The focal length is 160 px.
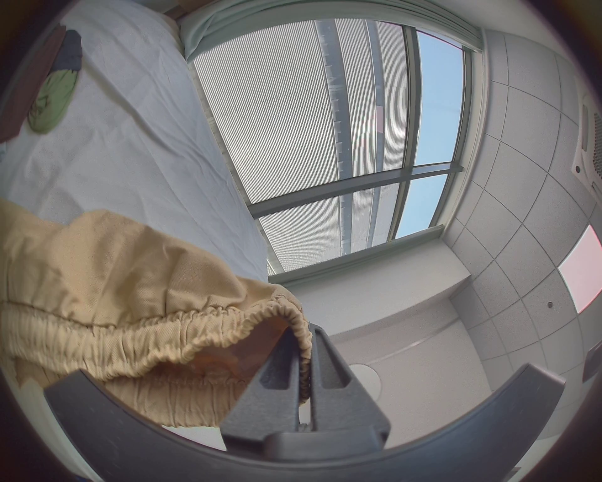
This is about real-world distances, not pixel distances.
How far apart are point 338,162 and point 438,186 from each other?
5.086 feet

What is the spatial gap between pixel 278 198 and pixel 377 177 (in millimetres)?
982

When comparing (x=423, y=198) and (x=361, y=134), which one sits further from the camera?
(x=423, y=198)

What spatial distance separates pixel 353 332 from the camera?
1.735m

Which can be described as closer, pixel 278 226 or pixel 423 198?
pixel 278 226

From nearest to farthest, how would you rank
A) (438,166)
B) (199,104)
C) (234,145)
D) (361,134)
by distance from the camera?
(199,104)
(234,145)
(361,134)
(438,166)

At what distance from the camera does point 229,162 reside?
3.679ft

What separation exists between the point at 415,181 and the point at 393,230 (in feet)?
2.341

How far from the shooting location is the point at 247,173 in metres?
1.232

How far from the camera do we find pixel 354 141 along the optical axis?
1.211m

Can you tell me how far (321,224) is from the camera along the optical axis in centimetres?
168.7

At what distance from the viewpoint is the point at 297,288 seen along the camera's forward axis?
2.026 metres

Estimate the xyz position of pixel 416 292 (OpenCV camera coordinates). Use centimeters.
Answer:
(148.1, 64.6, 174.5)

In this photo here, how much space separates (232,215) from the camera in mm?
932

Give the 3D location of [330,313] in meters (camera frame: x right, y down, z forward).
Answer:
(0.348, 0.843, 1.792)

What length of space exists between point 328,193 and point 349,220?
477 mm

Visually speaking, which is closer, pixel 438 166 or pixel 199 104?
pixel 199 104

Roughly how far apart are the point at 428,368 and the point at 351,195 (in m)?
2.587

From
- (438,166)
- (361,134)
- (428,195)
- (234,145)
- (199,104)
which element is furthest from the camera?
(428,195)

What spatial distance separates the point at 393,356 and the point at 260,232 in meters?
2.364

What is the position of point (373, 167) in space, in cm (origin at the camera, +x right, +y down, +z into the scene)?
(71.1, -72.9, 142.5)

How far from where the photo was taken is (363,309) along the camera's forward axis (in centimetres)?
175.9

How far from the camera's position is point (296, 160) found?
1.249 meters
